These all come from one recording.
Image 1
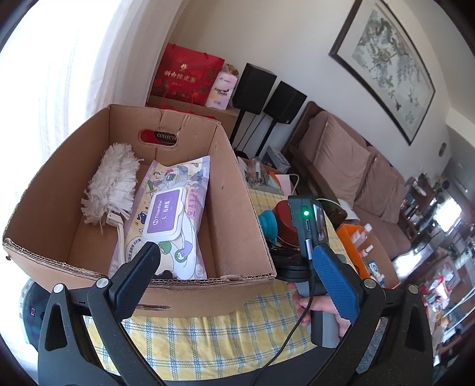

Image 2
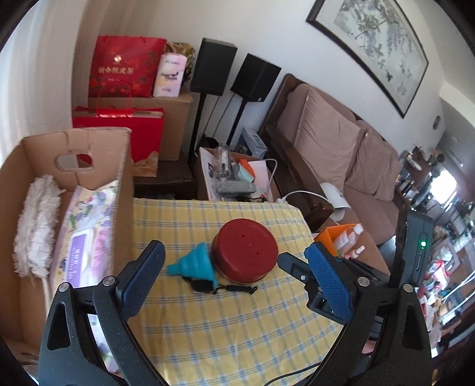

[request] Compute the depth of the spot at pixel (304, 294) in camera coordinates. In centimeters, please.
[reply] around 30.4cm
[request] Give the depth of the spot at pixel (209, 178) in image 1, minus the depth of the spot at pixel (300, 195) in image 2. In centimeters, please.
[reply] -29.3cm
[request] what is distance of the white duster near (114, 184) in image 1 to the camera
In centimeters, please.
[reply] around 25.3cm
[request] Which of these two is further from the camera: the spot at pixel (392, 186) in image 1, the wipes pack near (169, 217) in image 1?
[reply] the spot at pixel (392, 186) in image 1
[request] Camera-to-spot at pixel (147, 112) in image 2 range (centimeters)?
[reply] around 47.7cm
